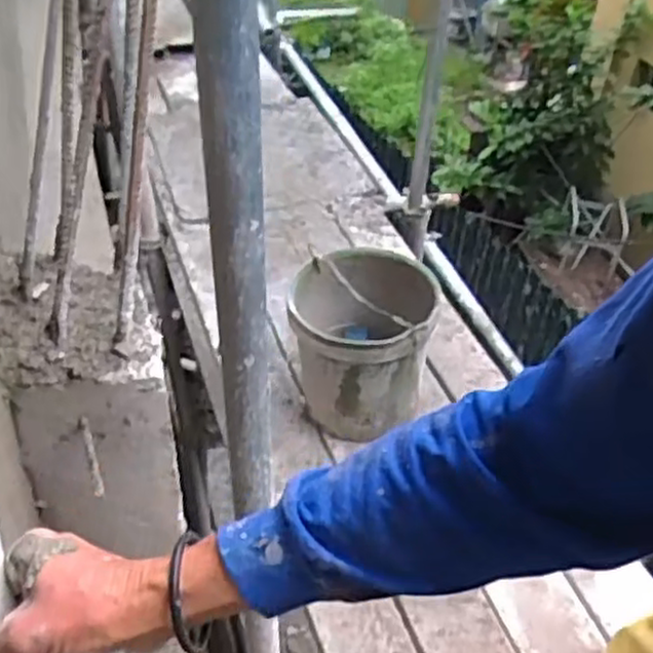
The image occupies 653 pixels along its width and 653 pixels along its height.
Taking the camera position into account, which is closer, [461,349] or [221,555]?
[221,555]

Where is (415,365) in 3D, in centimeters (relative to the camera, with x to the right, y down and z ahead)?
(19.2, 8.3, 165.6)

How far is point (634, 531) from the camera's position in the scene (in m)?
0.387

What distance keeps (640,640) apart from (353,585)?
37.7cm

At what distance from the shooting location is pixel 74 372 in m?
1.076

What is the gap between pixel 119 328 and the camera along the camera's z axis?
1.112m

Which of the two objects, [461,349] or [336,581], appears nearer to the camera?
[336,581]

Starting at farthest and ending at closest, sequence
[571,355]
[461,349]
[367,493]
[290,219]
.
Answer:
[290,219]
[461,349]
[367,493]
[571,355]

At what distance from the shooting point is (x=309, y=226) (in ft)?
8.127

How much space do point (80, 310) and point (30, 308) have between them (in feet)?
0.251

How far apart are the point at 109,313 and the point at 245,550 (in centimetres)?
77.2

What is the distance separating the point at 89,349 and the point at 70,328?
0.047m

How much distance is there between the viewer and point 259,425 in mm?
848

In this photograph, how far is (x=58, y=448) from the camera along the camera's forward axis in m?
1.165

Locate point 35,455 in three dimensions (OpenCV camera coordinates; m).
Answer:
(-0.426, 0.189, 1.152)

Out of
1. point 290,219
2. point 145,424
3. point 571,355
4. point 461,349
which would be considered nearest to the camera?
point 571,355

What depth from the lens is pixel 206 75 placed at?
0.565 m

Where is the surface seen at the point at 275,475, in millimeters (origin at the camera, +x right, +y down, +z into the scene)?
(-110, 326, 1688)

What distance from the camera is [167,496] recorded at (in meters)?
1.313

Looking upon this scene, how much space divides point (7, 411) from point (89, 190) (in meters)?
1.353

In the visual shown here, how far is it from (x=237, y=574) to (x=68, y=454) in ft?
2.639

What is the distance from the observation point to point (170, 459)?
1.243 metres

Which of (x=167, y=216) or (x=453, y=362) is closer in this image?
(x=453, y=362)
